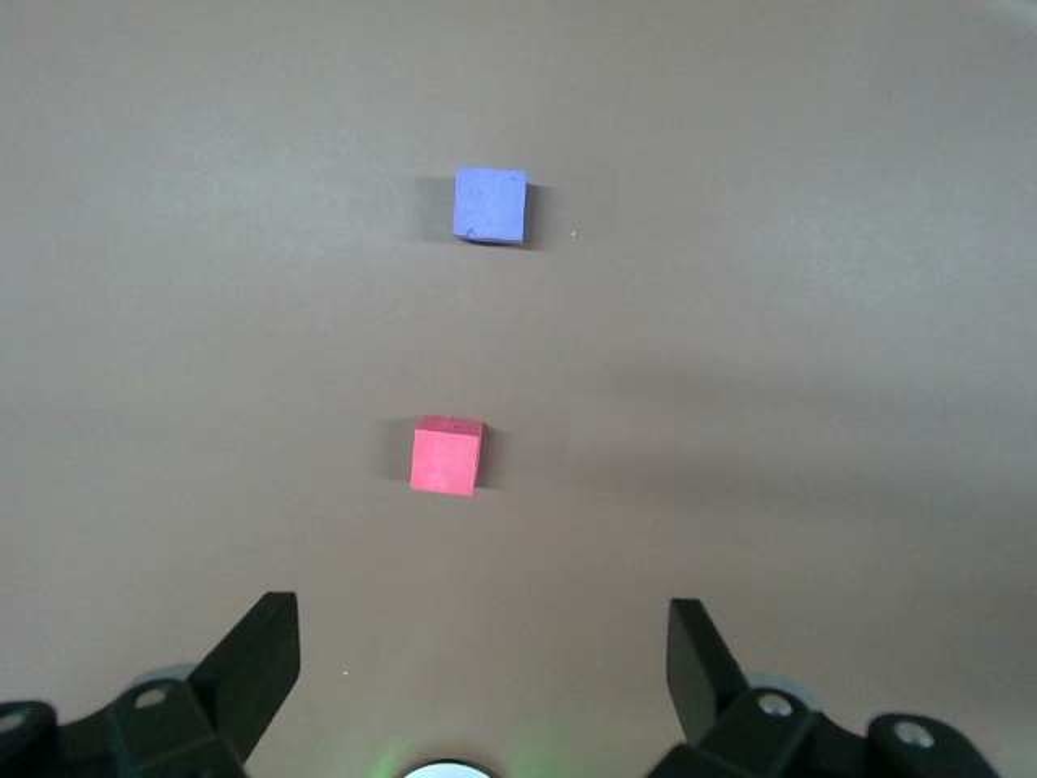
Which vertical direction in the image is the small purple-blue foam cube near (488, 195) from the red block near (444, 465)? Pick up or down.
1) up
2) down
1)
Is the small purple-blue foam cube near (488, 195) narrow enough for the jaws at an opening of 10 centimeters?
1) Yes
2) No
1)
